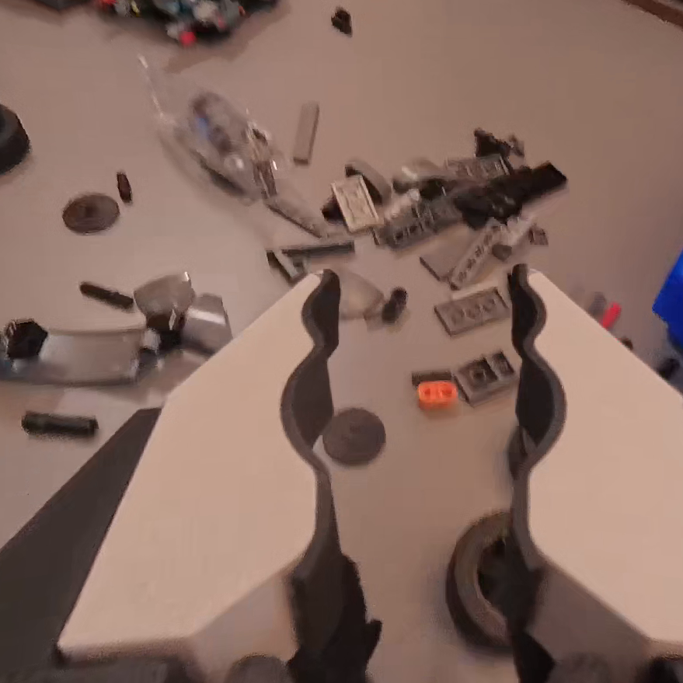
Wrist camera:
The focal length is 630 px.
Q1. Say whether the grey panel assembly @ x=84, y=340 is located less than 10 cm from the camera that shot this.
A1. No

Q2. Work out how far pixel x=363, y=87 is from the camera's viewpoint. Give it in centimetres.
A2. 36.6 cm

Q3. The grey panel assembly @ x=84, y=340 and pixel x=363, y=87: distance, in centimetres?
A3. 21.2 cm

